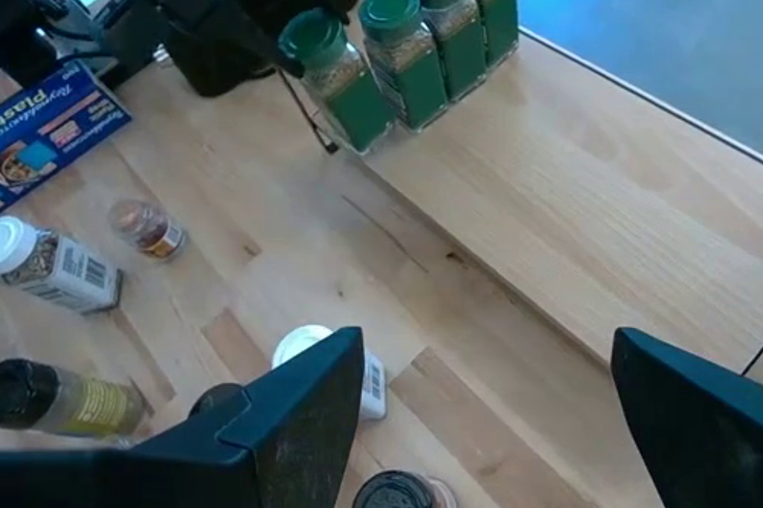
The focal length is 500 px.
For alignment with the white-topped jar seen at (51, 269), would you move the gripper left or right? Left.
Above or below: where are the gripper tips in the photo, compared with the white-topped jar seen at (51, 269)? Below.
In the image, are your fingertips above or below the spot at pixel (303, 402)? Above.
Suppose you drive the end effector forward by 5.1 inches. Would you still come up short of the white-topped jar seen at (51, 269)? Yes.
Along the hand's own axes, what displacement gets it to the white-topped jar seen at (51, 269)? 12.9 inches left, then 3.4 inches down, then 10.8 inches forward.
